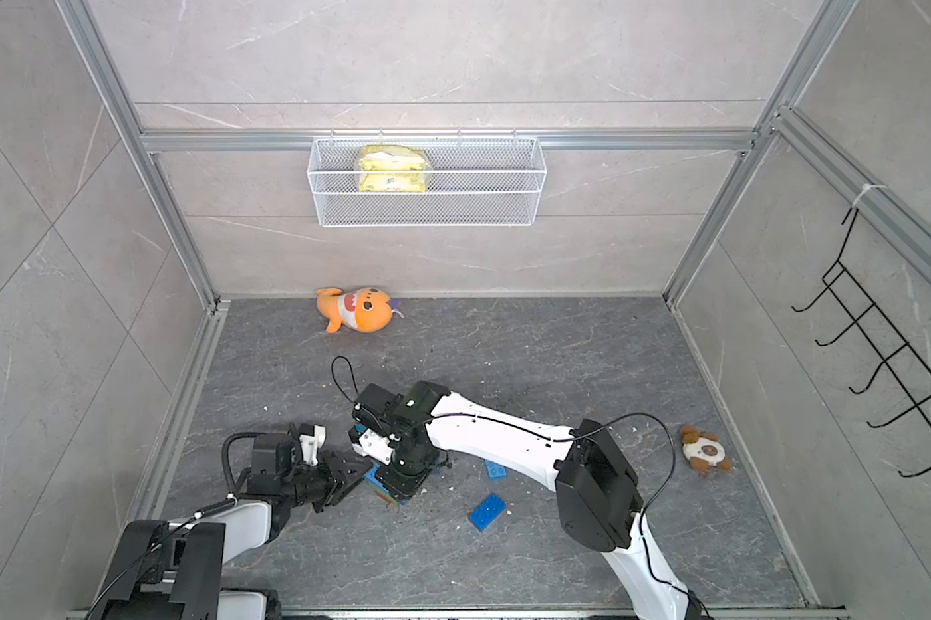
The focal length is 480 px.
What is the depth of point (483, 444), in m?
0.587
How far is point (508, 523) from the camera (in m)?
0.876
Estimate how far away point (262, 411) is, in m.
1.027
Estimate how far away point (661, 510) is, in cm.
88.9
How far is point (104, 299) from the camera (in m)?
0.865
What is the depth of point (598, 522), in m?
0.514
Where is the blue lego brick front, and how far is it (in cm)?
(488, 510), 86.8 cm
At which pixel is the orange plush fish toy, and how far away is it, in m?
(368, 310), 1.085 m
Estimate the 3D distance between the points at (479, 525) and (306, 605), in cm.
31.6
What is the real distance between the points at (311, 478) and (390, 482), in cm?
13.4
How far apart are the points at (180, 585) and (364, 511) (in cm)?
47.3
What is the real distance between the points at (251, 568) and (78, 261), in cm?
58.8
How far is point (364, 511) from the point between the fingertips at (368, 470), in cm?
7.8
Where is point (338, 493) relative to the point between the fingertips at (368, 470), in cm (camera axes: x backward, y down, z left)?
7.6, 1.8, 4.2
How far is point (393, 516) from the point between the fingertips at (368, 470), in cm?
9.6
